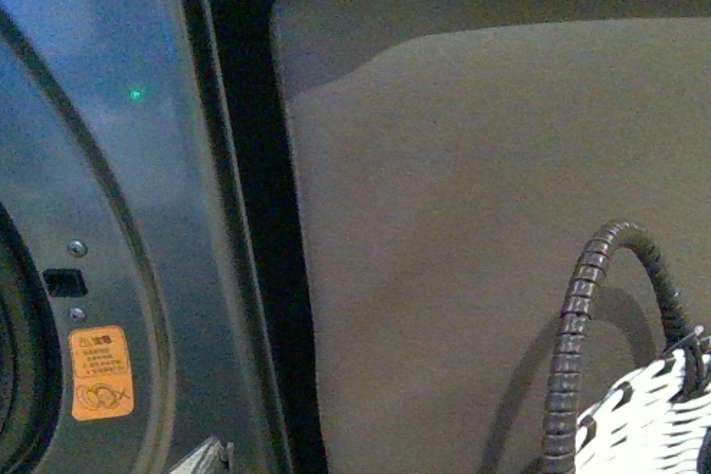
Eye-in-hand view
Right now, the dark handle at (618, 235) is 0.153 m from the gripper tips.
